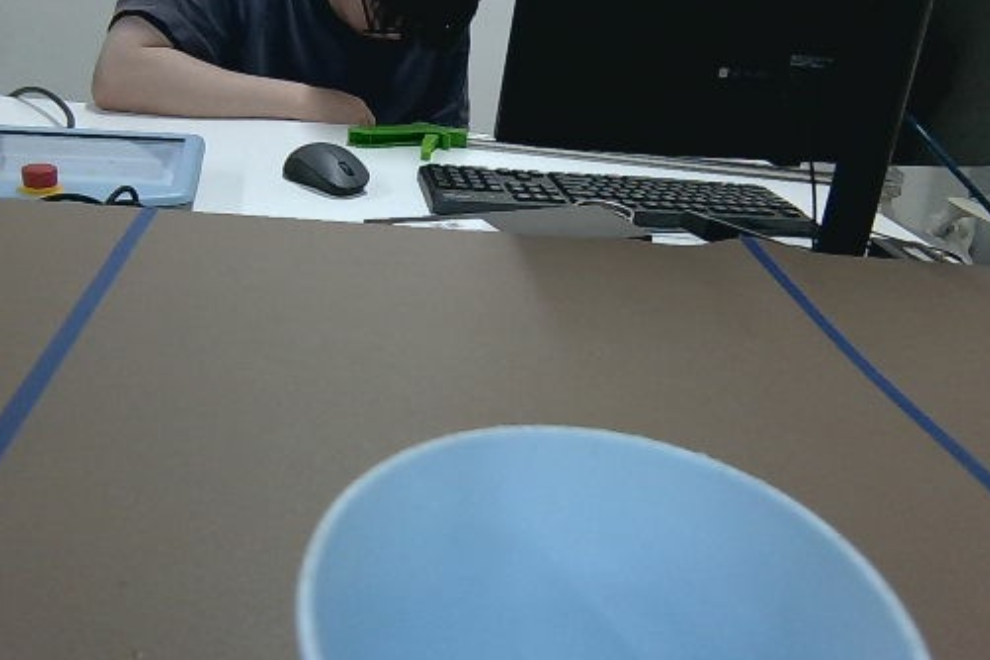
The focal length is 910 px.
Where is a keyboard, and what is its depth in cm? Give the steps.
Pixel: (761, 210)
Edge pixels: (424, 191), (806, 217)
Size in pixels = √((806 - 424)² + (217 - 191)²) = 383 px
Actual size ≈ 43.0 cm
Depth = focal length × actual size / size in pixels = 910 × 43.0 / 383 = 102.2 cm
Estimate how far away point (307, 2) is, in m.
1.251
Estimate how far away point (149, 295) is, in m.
0.458
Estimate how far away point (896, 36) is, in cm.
65.4
